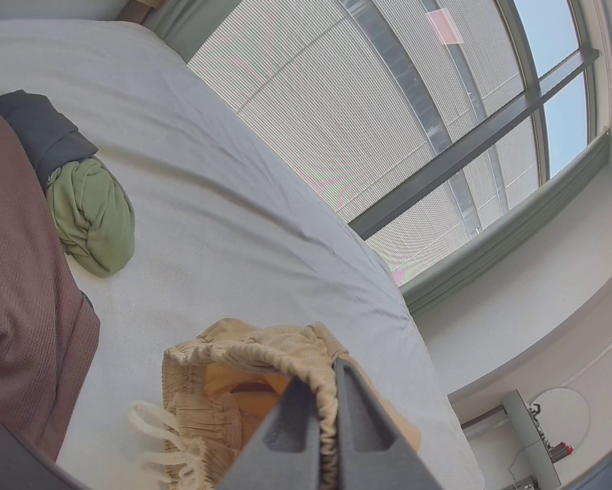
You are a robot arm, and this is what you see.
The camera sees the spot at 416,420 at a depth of 20.1 in.
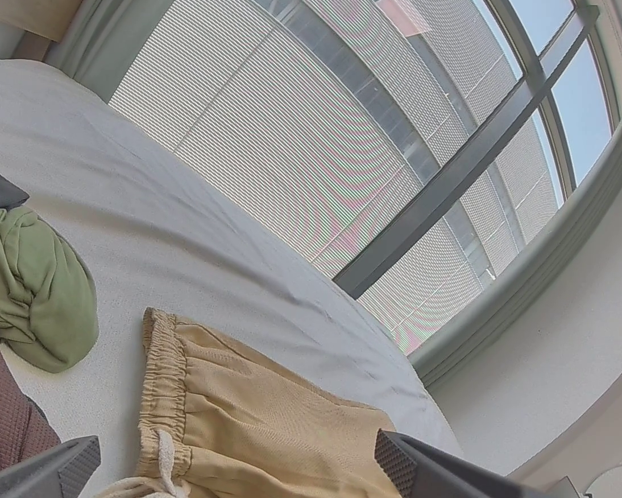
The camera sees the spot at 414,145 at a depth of 57.0 in.
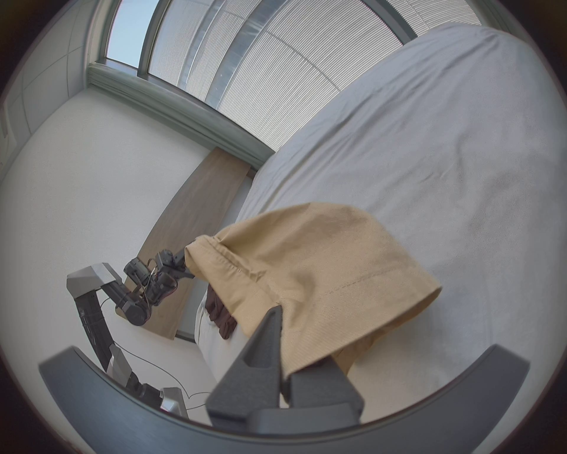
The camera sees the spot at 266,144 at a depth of 51.7 in.
